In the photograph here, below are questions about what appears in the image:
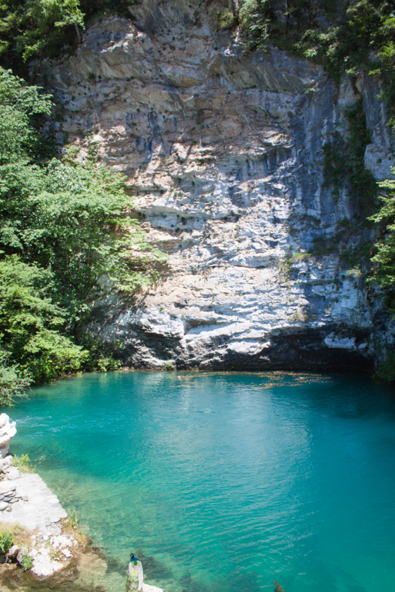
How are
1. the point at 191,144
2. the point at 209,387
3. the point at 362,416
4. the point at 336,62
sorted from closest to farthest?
the point at 362,416 < the point at 209,387 < the point at 336,62 < the point at 191,144

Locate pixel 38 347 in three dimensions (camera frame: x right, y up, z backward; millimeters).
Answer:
(-6951, -2233, -16156)

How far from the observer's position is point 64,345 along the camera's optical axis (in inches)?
678

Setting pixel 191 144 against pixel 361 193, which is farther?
pixel 191 144

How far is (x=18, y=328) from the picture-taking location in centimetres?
1482

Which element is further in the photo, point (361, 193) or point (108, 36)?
point (108, 36)

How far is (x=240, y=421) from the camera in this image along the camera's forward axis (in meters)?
11.8

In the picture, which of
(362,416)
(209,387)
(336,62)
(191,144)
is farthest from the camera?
(191,144)

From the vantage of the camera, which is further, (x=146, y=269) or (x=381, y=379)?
(x=146, y=269)

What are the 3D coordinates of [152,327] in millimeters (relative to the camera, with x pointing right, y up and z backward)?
(-2507, -1794, -20797)

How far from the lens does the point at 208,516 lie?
680 centimetres

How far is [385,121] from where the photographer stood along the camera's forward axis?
56.7ft

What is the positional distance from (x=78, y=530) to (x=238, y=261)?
16.9 m

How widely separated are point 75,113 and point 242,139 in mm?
11129

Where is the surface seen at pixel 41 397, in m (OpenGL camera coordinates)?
(-6.10, -3.98, -14.46)

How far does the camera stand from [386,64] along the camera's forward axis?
54.7 feet

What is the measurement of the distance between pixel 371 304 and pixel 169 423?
37.0 feet

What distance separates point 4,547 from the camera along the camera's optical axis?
5406mm

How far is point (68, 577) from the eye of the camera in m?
5.14

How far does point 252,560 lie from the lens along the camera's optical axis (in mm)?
5672

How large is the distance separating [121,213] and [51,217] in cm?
467

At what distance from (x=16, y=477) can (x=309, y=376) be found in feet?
46.5

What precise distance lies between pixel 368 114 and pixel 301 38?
6.63m
